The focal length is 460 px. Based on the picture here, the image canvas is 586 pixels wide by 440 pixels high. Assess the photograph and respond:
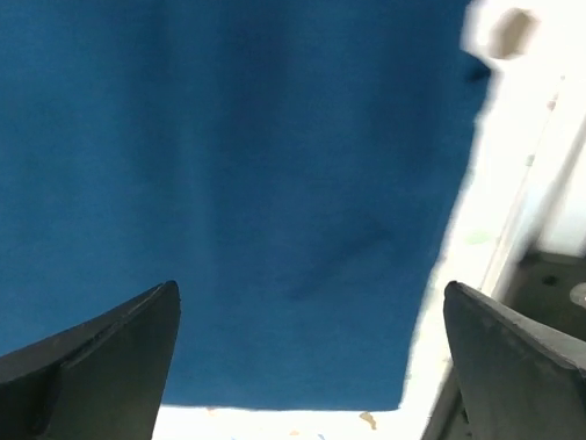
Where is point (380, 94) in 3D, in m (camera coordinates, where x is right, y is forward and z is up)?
(0.035, 0.186, 0.051)

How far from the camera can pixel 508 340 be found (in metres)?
0.10

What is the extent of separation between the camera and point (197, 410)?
0.938 ft

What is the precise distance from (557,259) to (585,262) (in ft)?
0.05

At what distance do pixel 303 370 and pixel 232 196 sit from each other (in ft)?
0.35

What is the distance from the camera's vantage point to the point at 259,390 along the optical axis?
257 millimetres

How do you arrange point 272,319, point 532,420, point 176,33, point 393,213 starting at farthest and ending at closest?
point 272,319 > point 393,213 > point 176,33 > point 532,420

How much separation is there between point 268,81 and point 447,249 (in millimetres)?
117

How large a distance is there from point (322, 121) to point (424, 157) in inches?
1.88

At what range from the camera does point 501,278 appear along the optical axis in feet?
0.75

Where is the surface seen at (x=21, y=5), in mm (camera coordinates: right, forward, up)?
(-103, 180, 82)

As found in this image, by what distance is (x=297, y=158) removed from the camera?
19.8cm

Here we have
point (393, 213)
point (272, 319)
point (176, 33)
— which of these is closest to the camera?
point (176, 33)

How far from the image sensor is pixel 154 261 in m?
0.23

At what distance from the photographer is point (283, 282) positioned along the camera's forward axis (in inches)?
8.86

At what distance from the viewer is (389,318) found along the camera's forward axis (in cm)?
23.3

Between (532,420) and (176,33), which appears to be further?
(176,33)

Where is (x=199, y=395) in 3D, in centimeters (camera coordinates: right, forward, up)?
(-5.4, 25.9, -10.0)

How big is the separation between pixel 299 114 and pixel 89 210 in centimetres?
11.0

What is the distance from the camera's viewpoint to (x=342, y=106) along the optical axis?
187mm

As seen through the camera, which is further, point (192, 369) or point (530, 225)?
point (192, 369)

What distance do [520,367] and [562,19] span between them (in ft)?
0.49

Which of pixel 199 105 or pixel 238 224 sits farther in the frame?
pixel 238 224
